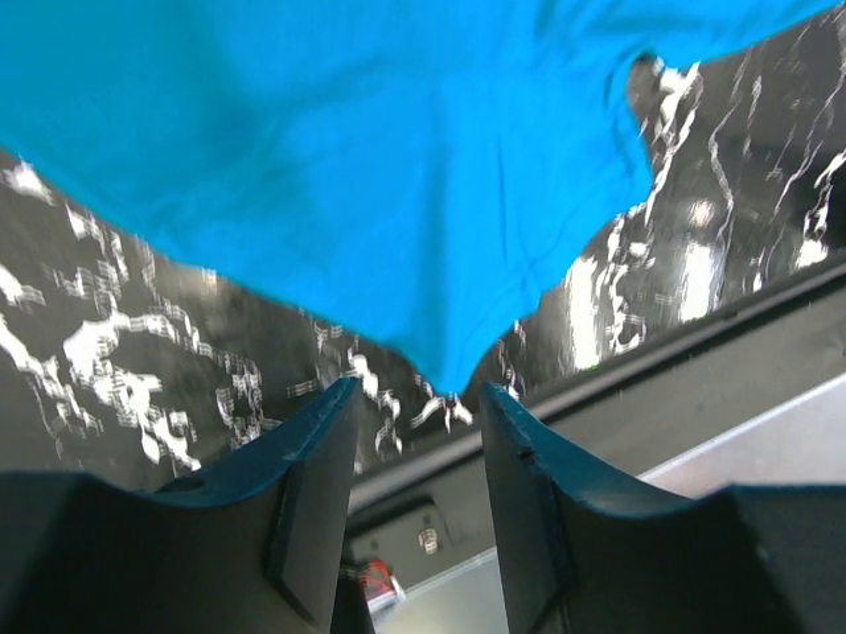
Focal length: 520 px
> Is it the shirt at x=372, y=159 or the metal rail at x=740, y=398 that's closer to the gripper fingers?
The shirt.
